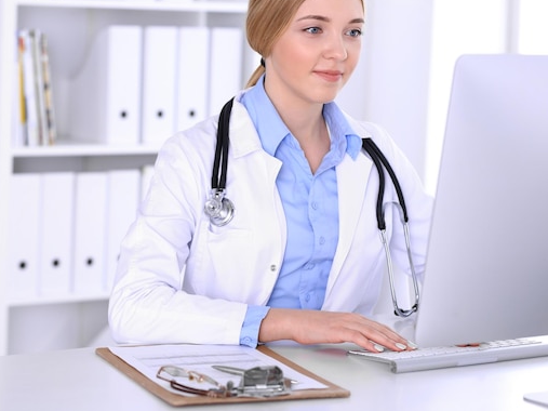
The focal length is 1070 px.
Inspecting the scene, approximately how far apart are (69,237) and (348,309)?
1.22 metres

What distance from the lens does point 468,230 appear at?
139 centimetres

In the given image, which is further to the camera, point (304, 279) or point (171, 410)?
point (304, 279)

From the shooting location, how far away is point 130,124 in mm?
3071

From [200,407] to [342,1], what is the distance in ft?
3.00

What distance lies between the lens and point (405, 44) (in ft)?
11.1

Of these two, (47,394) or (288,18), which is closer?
(47,394)

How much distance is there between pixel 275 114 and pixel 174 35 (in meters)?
1.09

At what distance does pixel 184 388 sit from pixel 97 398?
0.38 ft

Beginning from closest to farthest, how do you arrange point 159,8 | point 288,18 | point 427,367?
point 427,367, point 288,18, point 159,8

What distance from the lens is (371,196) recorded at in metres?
2.09

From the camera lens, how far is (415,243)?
219 cm

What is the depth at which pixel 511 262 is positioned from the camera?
56.0 inches

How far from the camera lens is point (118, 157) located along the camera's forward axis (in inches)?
131

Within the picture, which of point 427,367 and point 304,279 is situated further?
point 304,279

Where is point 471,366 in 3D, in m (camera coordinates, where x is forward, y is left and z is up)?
(1.67, -0.31, -0.25)

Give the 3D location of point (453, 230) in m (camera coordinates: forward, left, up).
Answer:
(1.38, -0.23, -0.03)

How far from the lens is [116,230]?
10.2 feet

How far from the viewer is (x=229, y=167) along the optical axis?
1.98 meters

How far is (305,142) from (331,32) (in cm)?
23

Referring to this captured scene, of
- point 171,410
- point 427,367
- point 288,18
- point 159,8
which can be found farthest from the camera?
point 159,8

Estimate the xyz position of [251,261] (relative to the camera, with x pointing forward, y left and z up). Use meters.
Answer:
(1.95, 0.04, -0.10)

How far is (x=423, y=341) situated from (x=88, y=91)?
195 cm
